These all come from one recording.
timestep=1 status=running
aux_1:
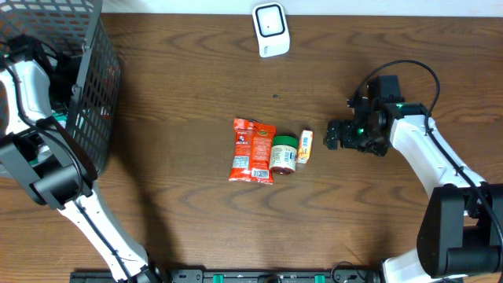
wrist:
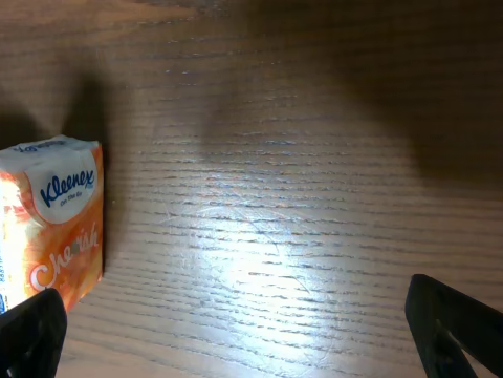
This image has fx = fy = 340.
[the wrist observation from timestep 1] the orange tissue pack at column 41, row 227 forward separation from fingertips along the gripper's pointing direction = 3.3 cm
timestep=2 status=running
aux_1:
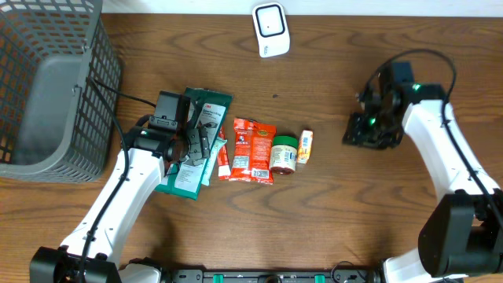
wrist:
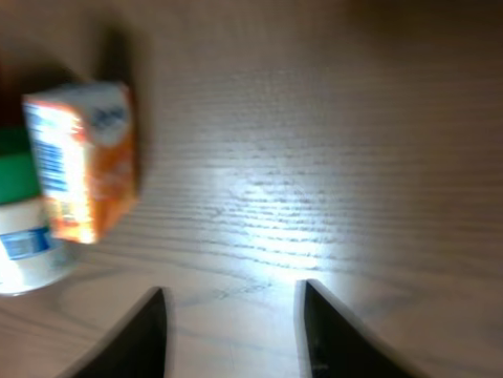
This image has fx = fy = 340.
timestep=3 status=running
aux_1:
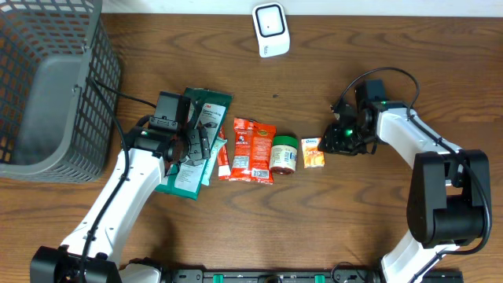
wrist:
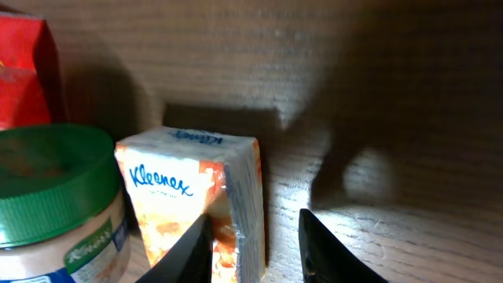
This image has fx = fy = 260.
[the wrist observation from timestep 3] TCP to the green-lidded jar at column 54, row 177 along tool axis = 1.5 cm
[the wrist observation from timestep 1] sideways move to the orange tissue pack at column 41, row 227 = left: 6.7 cm
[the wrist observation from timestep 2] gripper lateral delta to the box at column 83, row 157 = left: 6.8 cm
